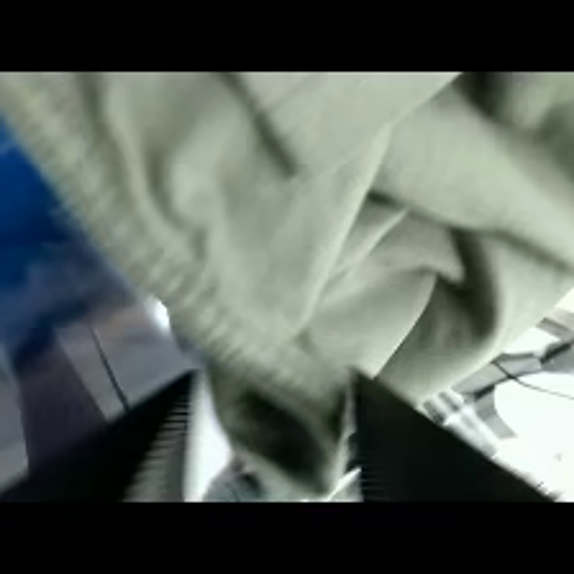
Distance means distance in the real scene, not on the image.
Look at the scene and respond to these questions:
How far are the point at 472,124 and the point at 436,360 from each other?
8.3 cm

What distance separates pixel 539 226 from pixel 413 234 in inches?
1.50

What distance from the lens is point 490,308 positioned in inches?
8.18

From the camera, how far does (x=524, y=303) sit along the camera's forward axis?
0.702 ft

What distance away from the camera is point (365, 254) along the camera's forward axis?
18.6 cm

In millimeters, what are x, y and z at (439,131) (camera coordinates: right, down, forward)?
(46, -44, 164)

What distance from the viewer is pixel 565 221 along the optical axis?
0.191 meters

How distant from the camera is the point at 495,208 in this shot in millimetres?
181

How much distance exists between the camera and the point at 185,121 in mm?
134

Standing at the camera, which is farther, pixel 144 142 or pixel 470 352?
pixel 470 352

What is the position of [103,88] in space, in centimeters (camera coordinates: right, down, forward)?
(-3.3, -4.2, 12.3)

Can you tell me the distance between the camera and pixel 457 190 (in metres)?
0.174

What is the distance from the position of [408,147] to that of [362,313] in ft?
0.181

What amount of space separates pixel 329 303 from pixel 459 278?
0.165 ft

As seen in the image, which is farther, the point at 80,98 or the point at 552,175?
the point at 552,175

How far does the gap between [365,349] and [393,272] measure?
27 millimetres

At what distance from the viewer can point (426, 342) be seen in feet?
0.703

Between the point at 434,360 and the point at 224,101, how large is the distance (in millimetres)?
122

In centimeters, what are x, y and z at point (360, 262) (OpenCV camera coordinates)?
(2.8, -1.0, 18.8)

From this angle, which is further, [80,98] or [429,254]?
[429,254]

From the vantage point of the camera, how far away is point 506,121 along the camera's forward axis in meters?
0.173
